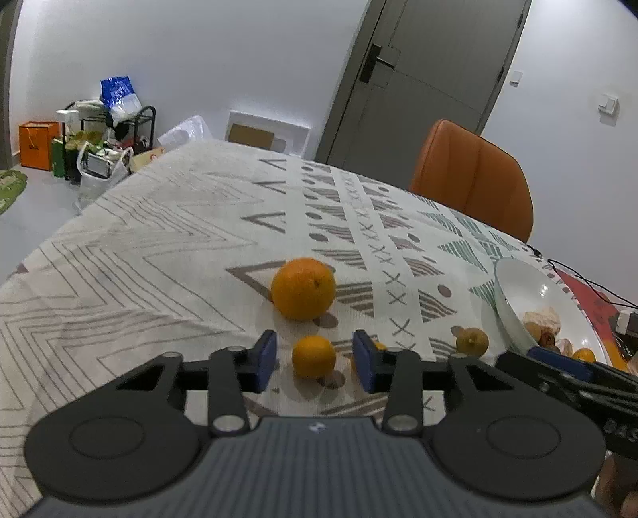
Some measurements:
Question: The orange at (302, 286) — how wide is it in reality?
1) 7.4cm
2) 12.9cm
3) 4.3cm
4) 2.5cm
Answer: 3

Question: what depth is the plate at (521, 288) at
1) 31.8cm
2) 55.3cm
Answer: 1

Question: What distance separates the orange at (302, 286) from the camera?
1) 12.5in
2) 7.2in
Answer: 2

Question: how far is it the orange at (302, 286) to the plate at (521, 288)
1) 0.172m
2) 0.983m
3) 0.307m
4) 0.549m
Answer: 3

